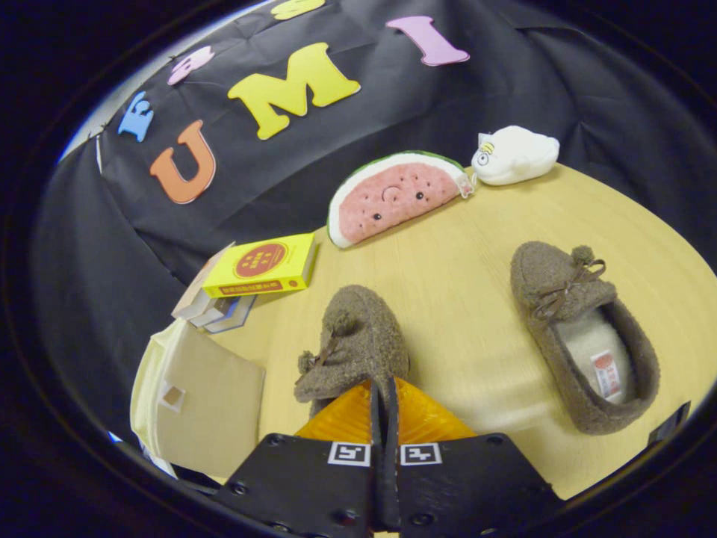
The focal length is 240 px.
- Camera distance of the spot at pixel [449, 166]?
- 406 millimeters
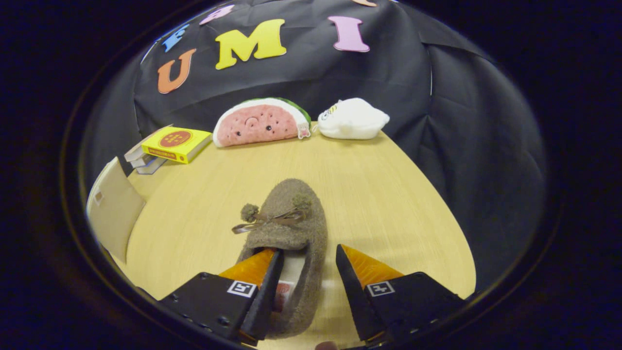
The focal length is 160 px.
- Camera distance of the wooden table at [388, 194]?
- 244 millimeters
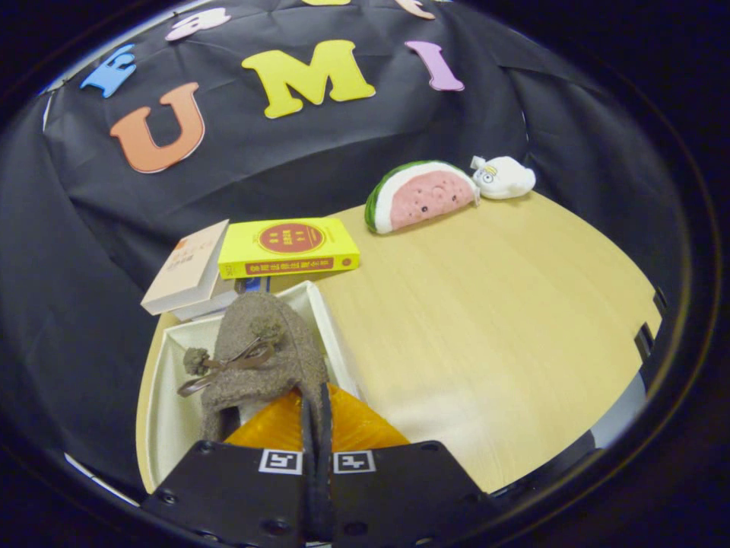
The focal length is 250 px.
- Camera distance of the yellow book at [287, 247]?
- 441 millimeters
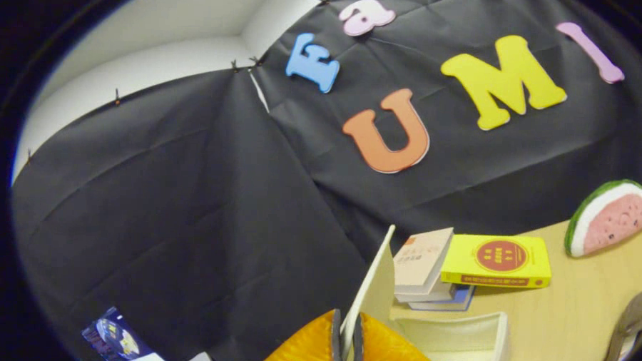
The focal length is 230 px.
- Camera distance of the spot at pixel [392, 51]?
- 705 millimeters
